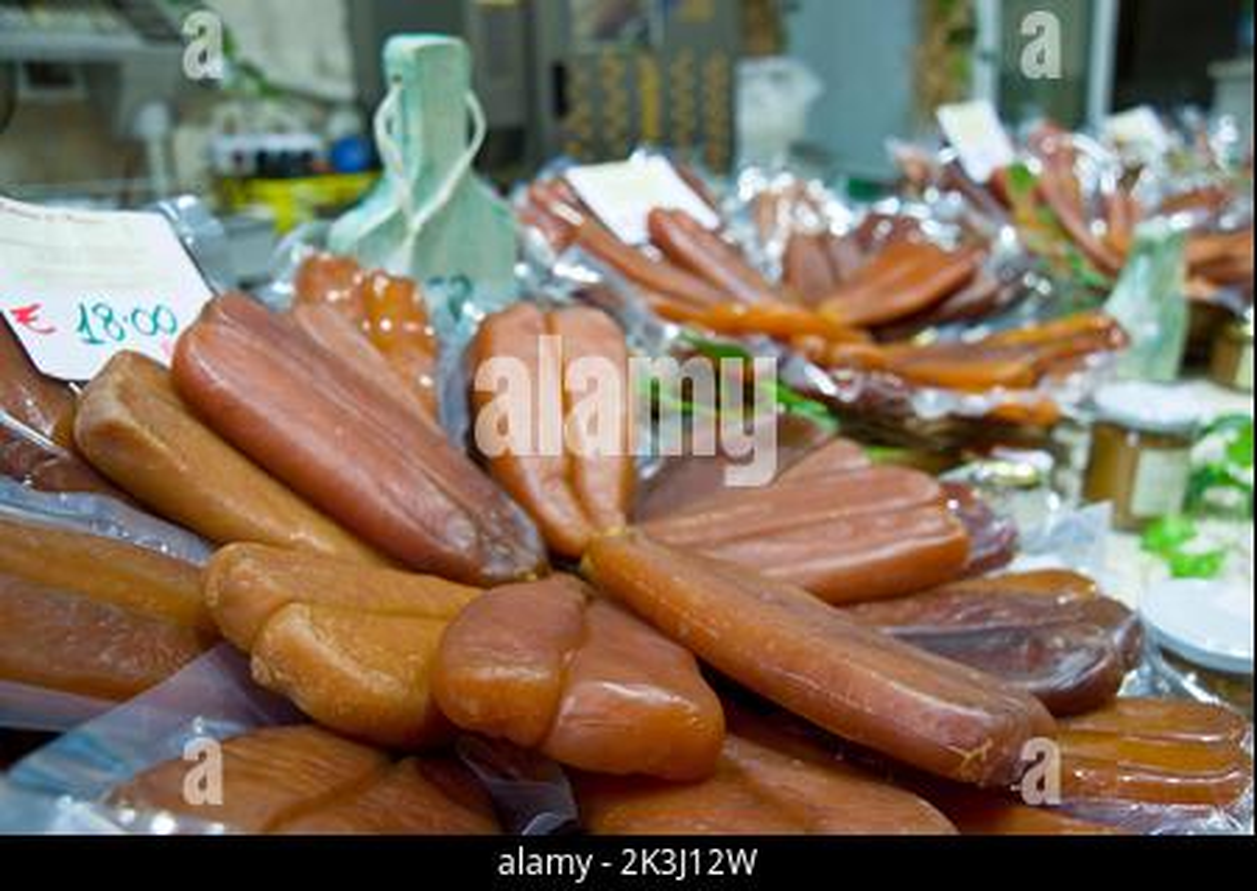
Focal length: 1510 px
the white price tag @ [638, 196] compared to the jar lid @ [1149, 409], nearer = The jar lid
foreground pick, the spot at [1085, 269] vs the spot at [423, 213] = The spot at [423, 213]
real distance the spot at [487, 263] to the jar lid @ [1149, 409] = 39.1 centimetres
